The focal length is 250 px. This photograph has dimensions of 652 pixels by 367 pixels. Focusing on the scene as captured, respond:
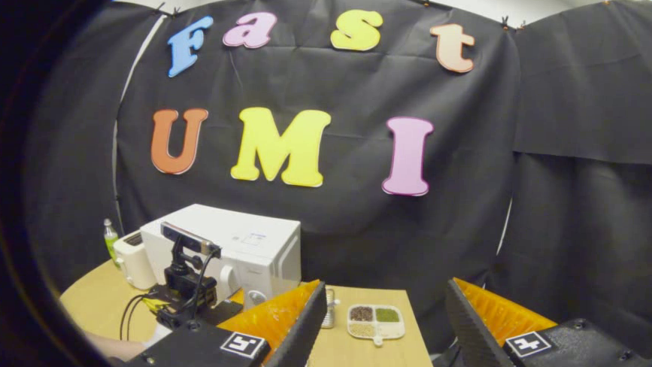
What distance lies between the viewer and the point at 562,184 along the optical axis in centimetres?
48.7

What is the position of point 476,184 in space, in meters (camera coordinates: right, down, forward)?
(0.555, 0.001, 0.767)

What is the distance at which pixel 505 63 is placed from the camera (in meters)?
0.671

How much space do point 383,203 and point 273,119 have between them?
0.524 metres

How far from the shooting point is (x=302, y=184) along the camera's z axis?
85.1 centimetres

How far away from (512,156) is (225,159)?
3.626 ft

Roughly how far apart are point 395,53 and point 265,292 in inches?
37.82

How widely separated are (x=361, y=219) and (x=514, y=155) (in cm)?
68.5

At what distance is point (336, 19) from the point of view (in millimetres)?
764

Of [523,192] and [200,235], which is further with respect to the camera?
[523,192]

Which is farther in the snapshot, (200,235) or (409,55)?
(409,55)

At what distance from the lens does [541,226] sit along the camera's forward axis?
0.565 metres

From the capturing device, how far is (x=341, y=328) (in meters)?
0.523

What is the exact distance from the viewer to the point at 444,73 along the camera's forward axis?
73.9 cm

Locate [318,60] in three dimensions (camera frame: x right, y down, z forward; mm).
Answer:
(-52, -521, 796)

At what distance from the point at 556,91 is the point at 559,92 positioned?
1.0 cm

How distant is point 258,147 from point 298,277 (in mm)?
543

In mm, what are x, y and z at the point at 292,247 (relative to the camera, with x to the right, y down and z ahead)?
(-104, 210, 676)

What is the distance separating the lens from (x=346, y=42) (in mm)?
772

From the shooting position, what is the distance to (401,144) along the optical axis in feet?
2.610

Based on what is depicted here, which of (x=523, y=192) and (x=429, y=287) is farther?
(x=429, y=287)
